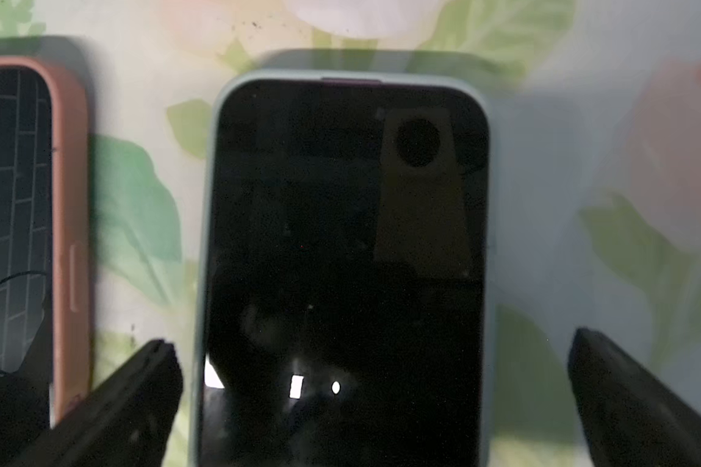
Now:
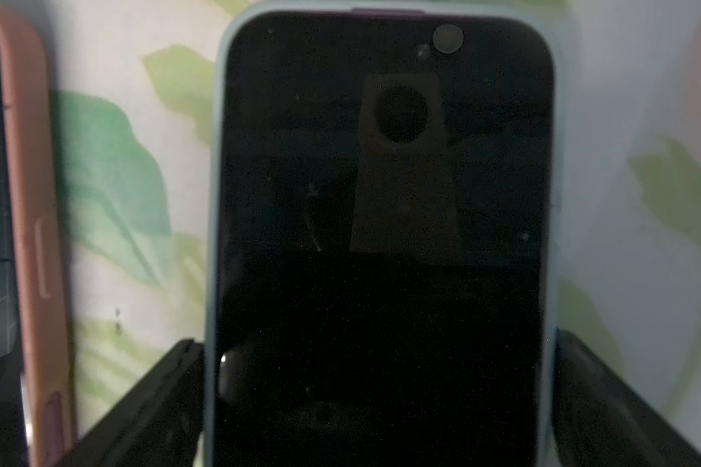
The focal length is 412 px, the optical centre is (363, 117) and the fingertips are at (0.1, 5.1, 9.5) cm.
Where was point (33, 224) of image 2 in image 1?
[68, 248]
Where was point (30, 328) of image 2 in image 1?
[60, 336]
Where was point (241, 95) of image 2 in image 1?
[229, 147]
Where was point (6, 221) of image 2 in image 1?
[37, 241]
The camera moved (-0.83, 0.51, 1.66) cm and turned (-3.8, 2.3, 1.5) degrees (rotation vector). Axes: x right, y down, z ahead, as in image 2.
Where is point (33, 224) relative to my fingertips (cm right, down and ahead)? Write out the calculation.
In image 1: (68, 248)
Lens distortion: small
Without the rotation = (68, 248) rotated by (3.8, -2.3, -1.5) degrees = (52, 230)
Shift in x = 52 - 33 = 19 px
Pixels from centre = 52 - 363 = -311 px
Depth = (focal length * move right - pixels from centre * move ahead) / shift = (412 * (-0.83) - (-311) * 1.66) / 19 = (-341.96 - (-516.26)) / 19 = 174.3 / 19 = 9.2 cm
Right of the camera ≈ -7.4 cm
Down from the camera ≈ 2.2 cm
From the fingertips = (right, down, depth) - fingertips = (-7.4, 2.2, 9.2) - (0.1, 5.1, 9.5) = (-7.5, -2.9, -0.3) cm
Between the fingers? no
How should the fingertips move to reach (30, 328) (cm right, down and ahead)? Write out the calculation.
In image 1: (60, 336)
Lens distortion: small, but non-square pixels can throw off triangulation
Depth by eye ≈ 9.2 cm
Right of the camera ≈ -7.5 cm
Down from the camera ≈ 4.4 cm
From the fingertips = (right, down, depth) - fingertips = (-7.5, 4.4, 9.2) - (0.1, 5.1, 9.5) = (-7.6, -0.7, -0.3) cm
Between the fingers? no
